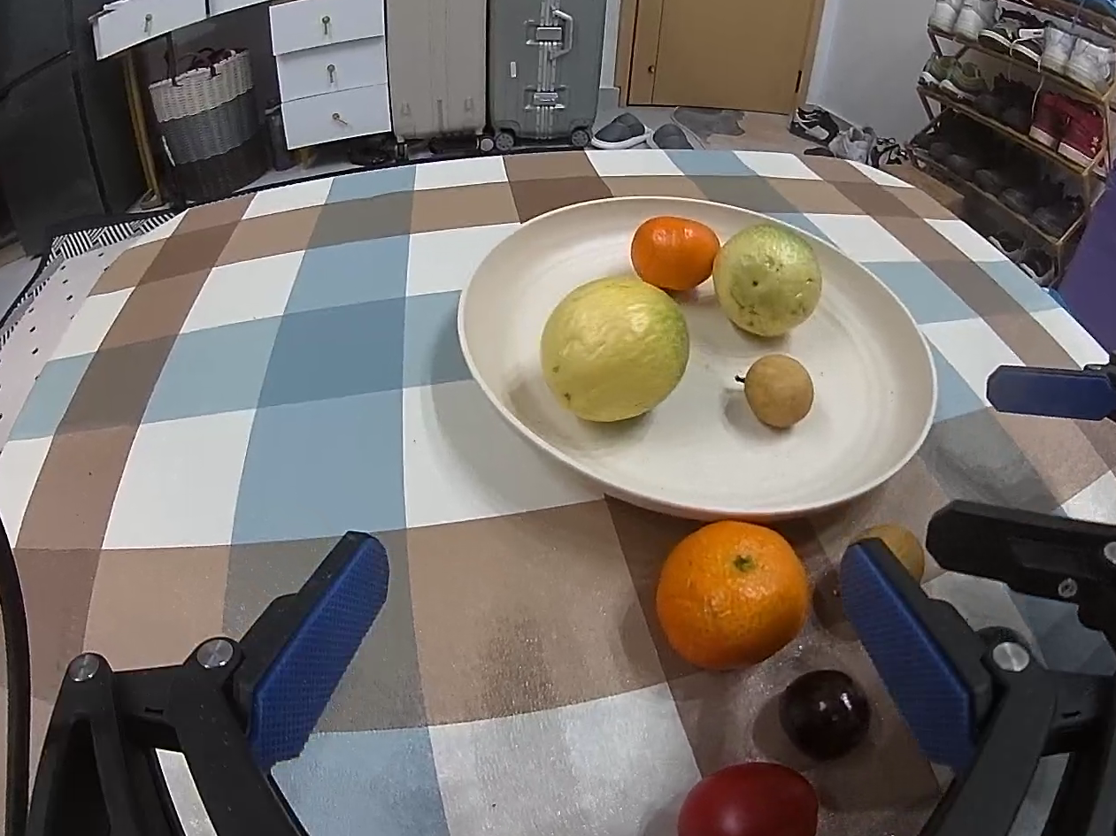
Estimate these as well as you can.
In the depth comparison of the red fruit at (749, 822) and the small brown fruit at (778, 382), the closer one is the red fruit.
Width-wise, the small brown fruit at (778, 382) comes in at 2.8 centimeters.
